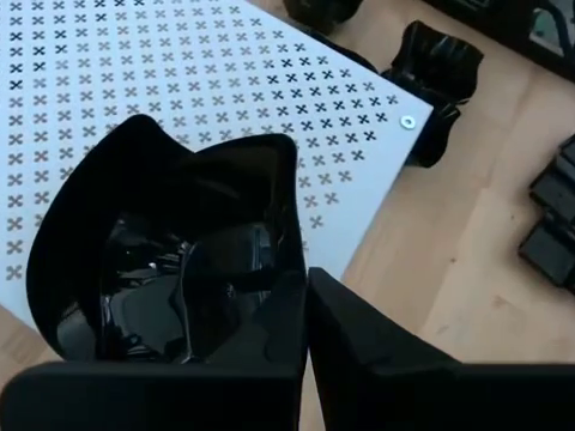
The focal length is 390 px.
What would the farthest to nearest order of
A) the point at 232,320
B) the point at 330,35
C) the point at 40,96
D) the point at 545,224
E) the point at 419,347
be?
1. the point at 330,35
2. the point at 545,224
3. the point at 40,96
4. the point at 232,320
5. the point at 419,347

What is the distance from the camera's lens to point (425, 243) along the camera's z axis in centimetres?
36.2

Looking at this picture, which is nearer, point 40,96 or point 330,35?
point 40,96

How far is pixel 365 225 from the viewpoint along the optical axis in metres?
0.197

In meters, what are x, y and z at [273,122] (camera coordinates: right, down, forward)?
(-0.008, -0.051, 0.213)

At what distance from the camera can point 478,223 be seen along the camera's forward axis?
1.256 ft

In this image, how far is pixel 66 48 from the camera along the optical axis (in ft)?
0.681

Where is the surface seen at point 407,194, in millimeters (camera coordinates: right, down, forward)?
(114, -20, 381)

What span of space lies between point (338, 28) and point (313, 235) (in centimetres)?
35.2

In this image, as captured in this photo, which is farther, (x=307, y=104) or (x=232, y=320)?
(x=307, y=104)

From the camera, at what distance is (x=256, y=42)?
0.235 m

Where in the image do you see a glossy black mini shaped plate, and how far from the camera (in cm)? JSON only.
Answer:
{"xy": [165, 240], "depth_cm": 15.4}

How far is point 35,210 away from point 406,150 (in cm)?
19.2

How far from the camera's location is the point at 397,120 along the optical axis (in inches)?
9.04

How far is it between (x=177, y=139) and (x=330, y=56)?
110 mm

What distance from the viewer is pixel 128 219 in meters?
0.158

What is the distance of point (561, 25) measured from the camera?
472 mm

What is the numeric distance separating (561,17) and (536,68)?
57mm
